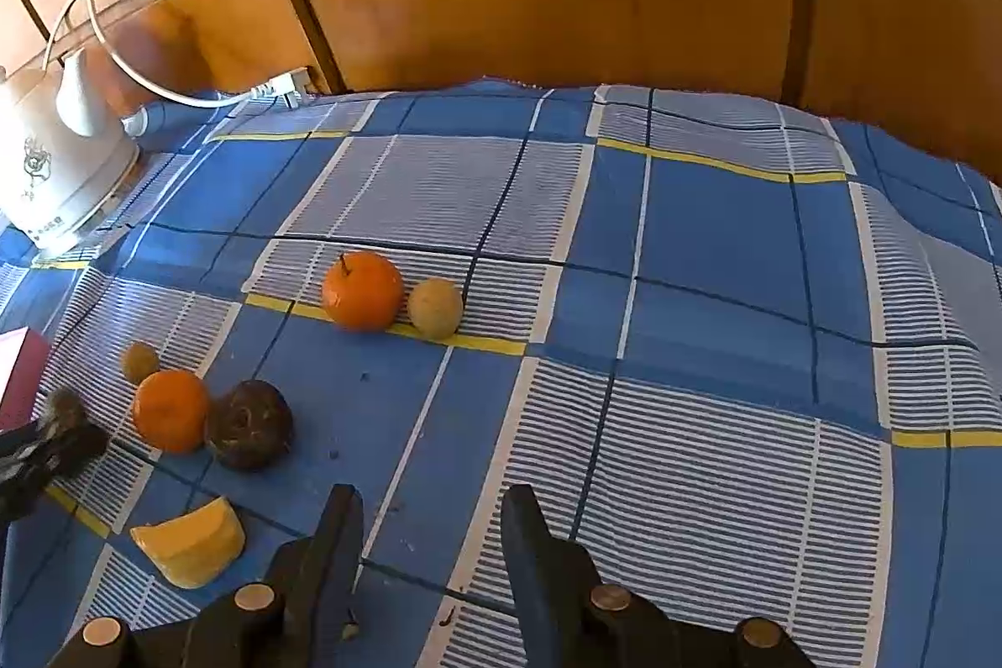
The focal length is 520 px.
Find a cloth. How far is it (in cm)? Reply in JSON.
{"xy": [803, 375], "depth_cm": 18.7}
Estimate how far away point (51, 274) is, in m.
0.38
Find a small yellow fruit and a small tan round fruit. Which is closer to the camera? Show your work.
Small yellow fruit: at (191, 549), depth: about 18.8 cm
Small tan round fruit: at (434, 302), depth: about 23.5 cm
Comparison: 18.8 < 23.5
Closer: small yellow fruit
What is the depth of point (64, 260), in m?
0.39
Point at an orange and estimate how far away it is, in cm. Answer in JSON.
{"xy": [169, 409], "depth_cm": 22.3}
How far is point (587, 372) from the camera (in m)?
0.22
